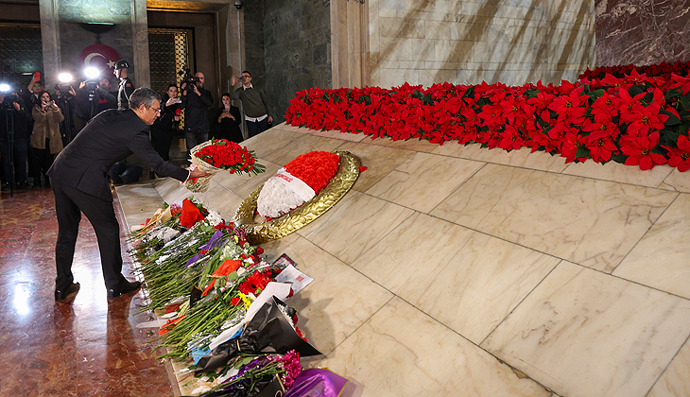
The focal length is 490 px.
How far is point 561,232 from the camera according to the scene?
8.73 feet

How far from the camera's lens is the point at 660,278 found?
215cm

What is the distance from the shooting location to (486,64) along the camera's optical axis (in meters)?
9.78

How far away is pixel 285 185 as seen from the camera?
4211 millimetres

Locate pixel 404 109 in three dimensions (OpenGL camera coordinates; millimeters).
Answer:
(602, 910, -5039)

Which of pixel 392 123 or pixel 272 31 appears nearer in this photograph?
pixel 392 123

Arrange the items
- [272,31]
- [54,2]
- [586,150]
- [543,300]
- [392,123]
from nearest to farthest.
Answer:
[543,300]
[586,150]
[392,123]
[54,2]
[272,31]

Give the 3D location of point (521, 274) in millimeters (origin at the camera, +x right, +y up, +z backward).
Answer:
(896, -387, -2514)

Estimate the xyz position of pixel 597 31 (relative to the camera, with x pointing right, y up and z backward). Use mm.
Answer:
(3761, 2482, -7355)

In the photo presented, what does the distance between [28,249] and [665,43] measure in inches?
318

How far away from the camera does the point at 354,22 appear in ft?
28.8

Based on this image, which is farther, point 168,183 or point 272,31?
point 272,31

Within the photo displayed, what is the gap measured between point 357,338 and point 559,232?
1.22 metres

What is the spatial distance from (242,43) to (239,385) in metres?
11.1

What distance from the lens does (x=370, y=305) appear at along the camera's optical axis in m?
2.80

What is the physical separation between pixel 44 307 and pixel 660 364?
3874 mm

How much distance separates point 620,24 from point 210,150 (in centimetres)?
616

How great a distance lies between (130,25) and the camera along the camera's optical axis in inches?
413

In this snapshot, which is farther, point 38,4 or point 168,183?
point 38,4

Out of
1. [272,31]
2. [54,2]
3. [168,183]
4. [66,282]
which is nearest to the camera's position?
[66,282]

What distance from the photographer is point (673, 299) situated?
80.0 inches

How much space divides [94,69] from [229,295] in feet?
29.6

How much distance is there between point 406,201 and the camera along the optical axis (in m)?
3.68
